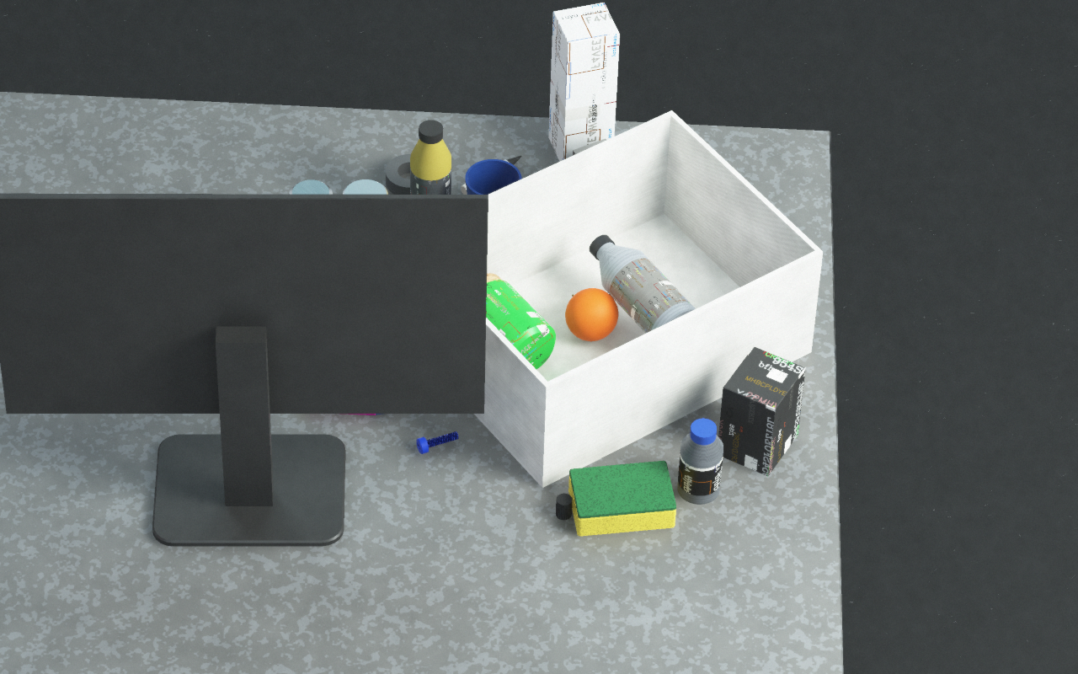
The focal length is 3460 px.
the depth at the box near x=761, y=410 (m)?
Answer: around 4.00 meters
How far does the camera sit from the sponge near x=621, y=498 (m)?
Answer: around 3.98 meters
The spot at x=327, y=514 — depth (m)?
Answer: around 3.99 meters
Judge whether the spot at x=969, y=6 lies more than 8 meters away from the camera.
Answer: no
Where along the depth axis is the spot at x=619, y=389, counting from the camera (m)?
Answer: around 4.01 meters
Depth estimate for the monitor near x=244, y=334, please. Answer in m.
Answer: around 3.81 meters
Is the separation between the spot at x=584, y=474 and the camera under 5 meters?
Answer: yes
